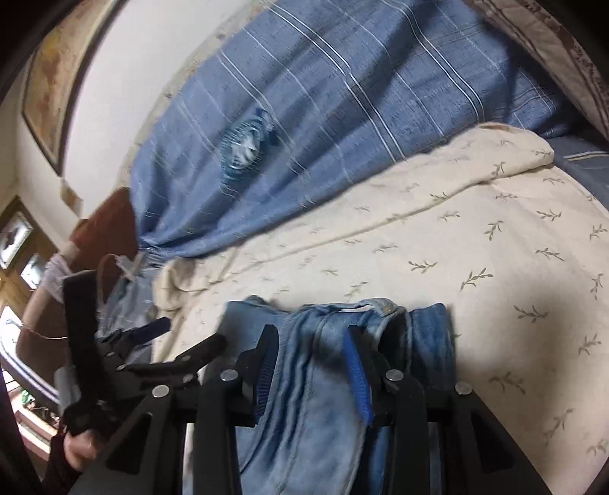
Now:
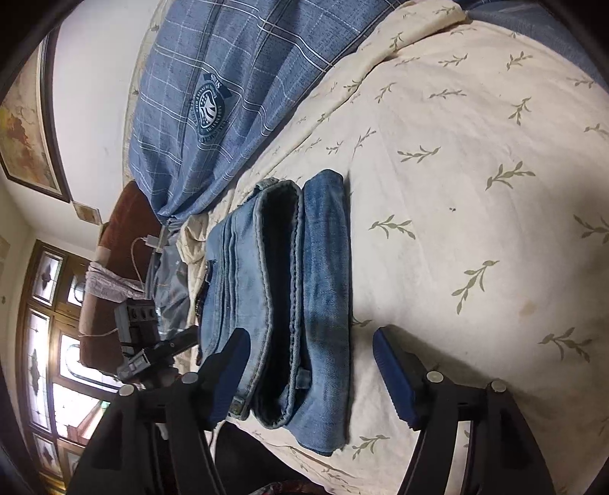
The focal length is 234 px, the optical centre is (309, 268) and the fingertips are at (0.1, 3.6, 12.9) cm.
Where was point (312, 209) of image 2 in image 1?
[429, 351]
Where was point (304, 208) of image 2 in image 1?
[415, 346]
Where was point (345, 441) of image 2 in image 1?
out of view
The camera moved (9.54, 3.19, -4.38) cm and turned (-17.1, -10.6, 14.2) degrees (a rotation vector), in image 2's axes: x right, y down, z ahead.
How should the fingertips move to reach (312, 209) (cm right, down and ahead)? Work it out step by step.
In image 1: (429, 351)
Lens distortion: too large to triangulate
Depth ≈ 15.2 cm
Right of the camera = (x - centre x) · depth / focal length = (312 - 309) · 15.2 / 234 = 0.2 cm
Down from the camera = (y - centre y) · depth / focal length = (209 - 268) · 15.2 / 234 = -3.8 cm
From the fingertips = (right, down, depth) - fingertips = (0.2, -3.8, 15.2) - (0.1, 3.6, 12.9) = (0.1, -7.4, 2.3) cm
If I closed now, would that point be between the fingertips? no
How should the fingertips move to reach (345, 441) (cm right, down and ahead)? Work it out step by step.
In image 1: out of view, so can't triangulate
Depth ≈ 11.0 cm
Right of the camera ≈ 2.2 cm
Down from the camera ≈ 10.3 cm
From the fingertips = (right, down, depth) - fingertips = (2.2, 10.3, 11.0) - (0.1, 3.6, 12.9) = (2.1, 6.7, -1.9) cm
If I closed now, would that point be between the fingertips? no
